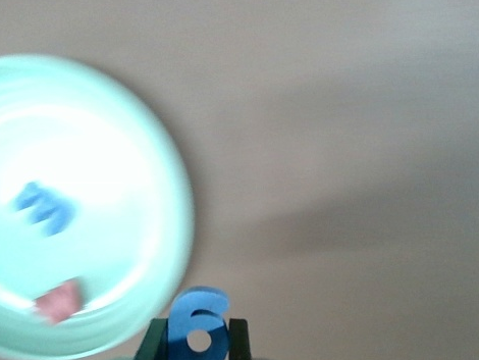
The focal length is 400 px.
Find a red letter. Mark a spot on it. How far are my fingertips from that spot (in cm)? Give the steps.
Where the fingertips would meet: at (197, 353), depth: about 16.4 cm
Red letter: at (59, 300), depth: about 28.2 cm
Ahead = object depth - fingertip depth = 28.2 - 16.4 = 11.8 cm
Right of the fingertips: about -10.6 cm
Down from the fingertips: about 0.7 cm
Total distance = sqrt(ahead^2 + right^2 + down^2) = sqrt(11.8^2 + (-10.6)^2 + 0.7^2) = 15.9 cm
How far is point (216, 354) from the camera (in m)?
0.145
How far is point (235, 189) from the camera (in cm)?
27.1
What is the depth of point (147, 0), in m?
0.252
